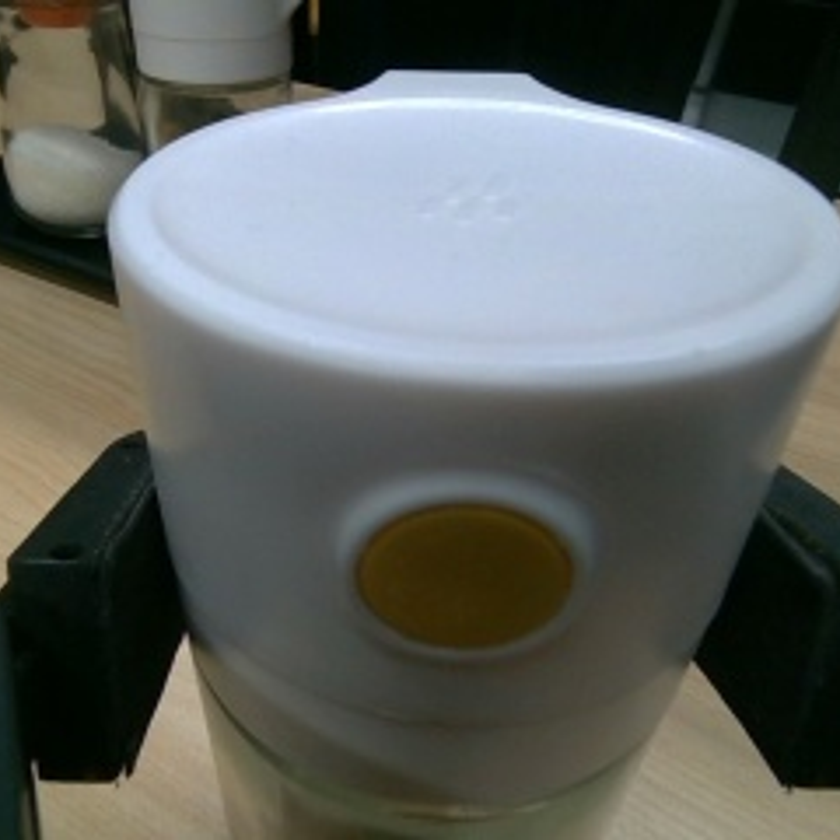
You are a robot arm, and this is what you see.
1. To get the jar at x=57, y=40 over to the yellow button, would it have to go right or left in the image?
right
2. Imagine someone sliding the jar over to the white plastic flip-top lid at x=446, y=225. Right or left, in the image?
right
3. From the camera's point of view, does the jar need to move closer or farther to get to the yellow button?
closer
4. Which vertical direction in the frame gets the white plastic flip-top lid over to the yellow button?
down
